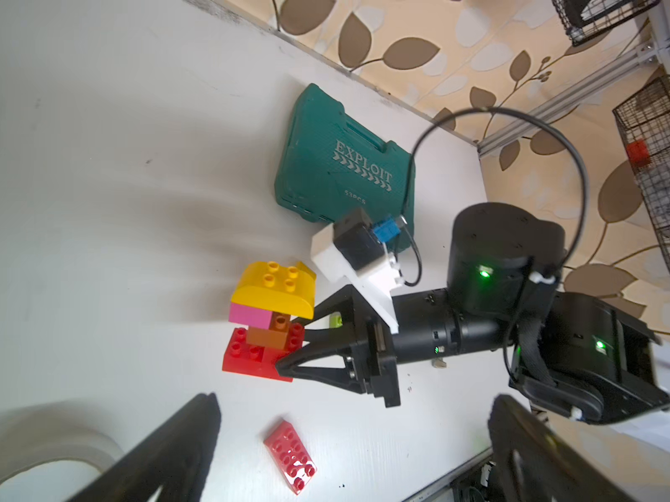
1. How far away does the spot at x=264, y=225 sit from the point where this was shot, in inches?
About 15.5 inches.
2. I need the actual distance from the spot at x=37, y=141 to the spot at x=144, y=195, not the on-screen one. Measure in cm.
Roughly 9.2 centimetres in a straight line.
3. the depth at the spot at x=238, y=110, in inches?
It's roughly 16.3 inches from the lens.
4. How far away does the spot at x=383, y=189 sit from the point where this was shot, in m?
That's 0.465 metres.
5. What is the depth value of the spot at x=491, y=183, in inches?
The camera is 34.0 inches from the spot at x=491, y=183.
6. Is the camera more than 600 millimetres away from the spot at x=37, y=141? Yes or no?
No
